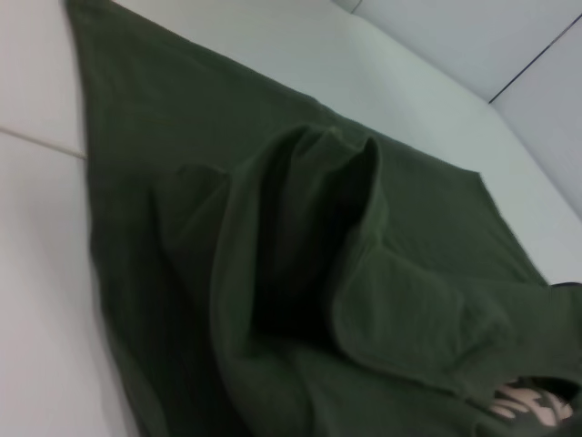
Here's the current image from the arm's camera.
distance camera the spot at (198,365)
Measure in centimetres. ~24.6 cm
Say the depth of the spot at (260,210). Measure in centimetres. ~23.7 cm
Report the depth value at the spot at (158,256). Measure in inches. ~10.9 in
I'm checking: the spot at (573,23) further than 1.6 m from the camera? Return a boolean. false
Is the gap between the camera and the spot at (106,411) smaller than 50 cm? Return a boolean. true
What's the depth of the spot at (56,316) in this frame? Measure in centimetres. ~22.6 cm
